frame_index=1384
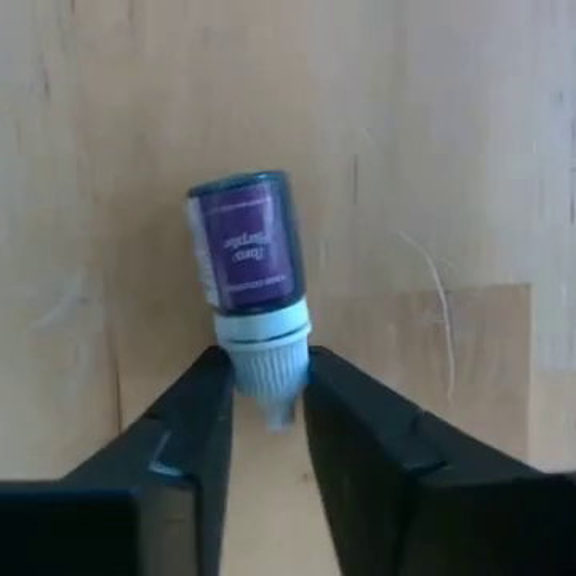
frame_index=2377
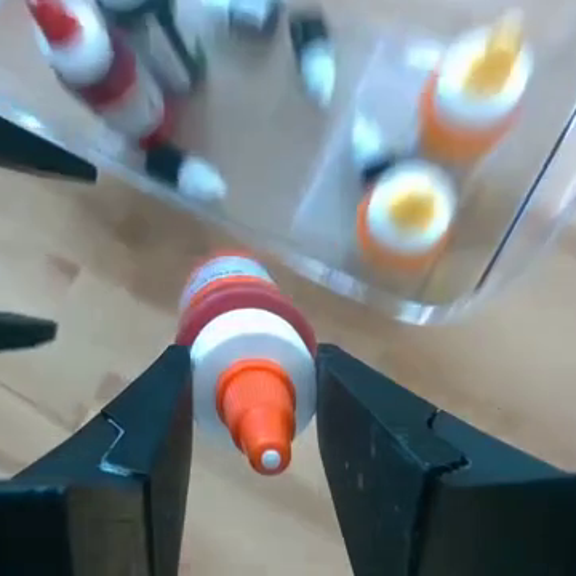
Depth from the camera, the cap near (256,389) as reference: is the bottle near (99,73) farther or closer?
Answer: Farther
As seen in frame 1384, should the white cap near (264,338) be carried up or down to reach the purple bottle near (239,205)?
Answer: Up
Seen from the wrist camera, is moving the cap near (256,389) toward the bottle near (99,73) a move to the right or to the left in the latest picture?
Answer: Left
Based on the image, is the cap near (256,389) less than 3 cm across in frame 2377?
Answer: Yes
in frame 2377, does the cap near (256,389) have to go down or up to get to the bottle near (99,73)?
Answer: Up
